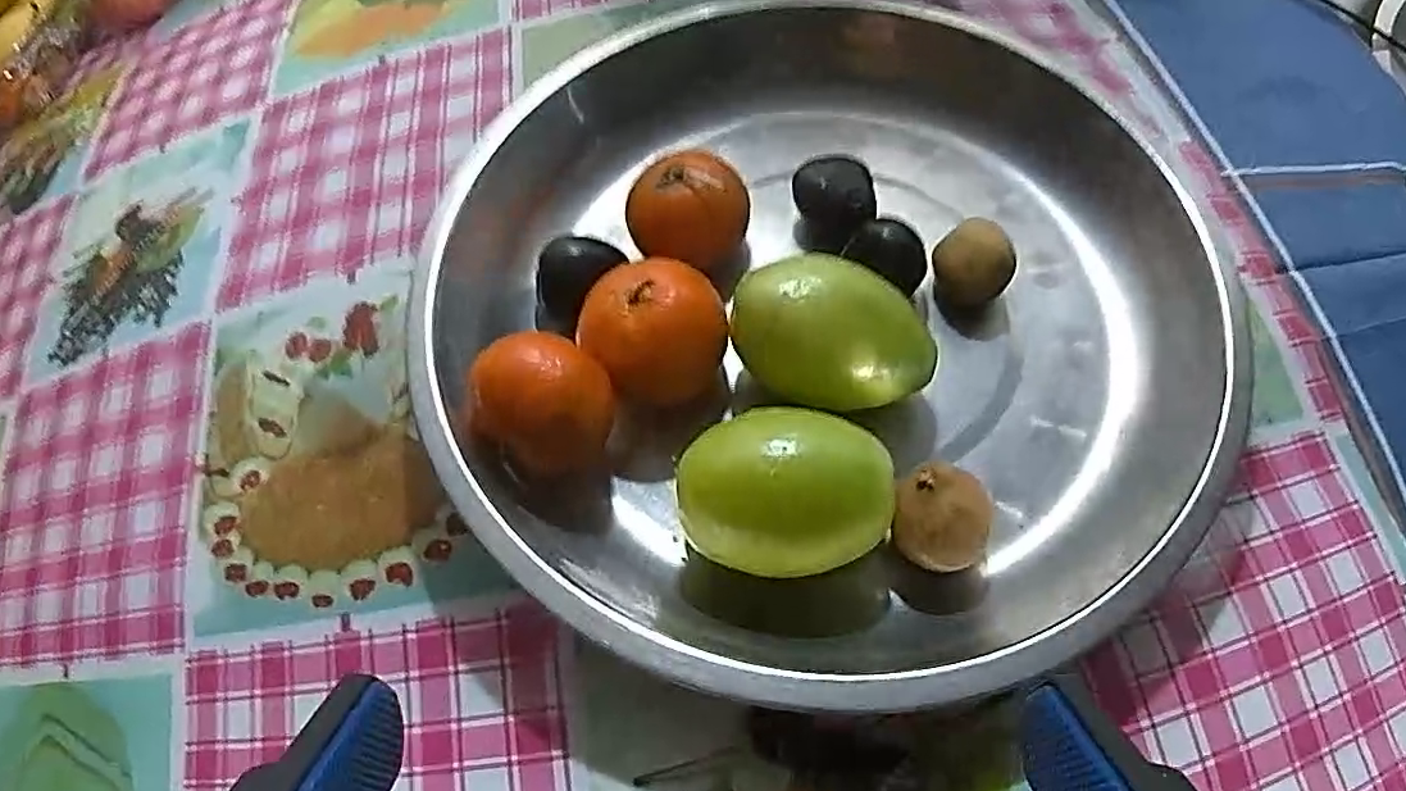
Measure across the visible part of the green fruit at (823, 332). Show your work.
Physical size ≈ 5.0 cm
Edge pixels: (731, 332), (929, 332)
Size in the image = 929 - 731 = 198 px
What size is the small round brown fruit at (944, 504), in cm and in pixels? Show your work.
Physical size ≈ 2.5 cm
Edge pixels: (938, 572), (948, 465)
Size in the image = √((948 - 938)² + (572 - 465)²) = 107 px
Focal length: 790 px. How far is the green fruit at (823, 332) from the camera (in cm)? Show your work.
Distance = focal length · physical size / size in the image = 790 · 5.0 / 198 = 19.9 cm
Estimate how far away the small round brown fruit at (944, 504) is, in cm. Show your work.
Distance = focal length · physical size / size in the image = 790 · 2.5 / 107 = 18.5 cm
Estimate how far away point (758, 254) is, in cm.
23.3
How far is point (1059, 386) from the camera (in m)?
0.21
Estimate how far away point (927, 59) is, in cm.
23.7
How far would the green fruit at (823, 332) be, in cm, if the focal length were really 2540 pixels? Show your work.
Distance = focal length · physical size / size in the image = 2540 · 5.0 / 198 = 64.1 cm
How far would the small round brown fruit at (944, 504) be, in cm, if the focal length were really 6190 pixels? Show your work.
Distance = focal length · physical size / size in the image = 6190 · 2.5 / 107 = 144.6 cm
